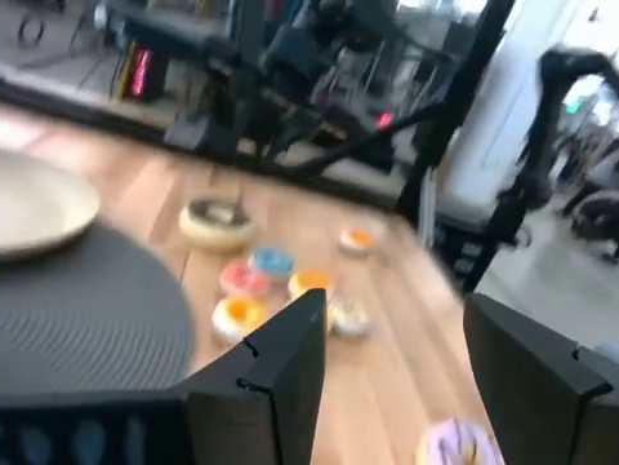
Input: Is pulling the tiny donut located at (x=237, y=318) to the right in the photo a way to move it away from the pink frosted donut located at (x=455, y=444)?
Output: No
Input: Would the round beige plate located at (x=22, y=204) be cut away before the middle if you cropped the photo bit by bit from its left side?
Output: Yes
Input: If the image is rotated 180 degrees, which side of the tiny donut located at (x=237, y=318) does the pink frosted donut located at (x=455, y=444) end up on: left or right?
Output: Left
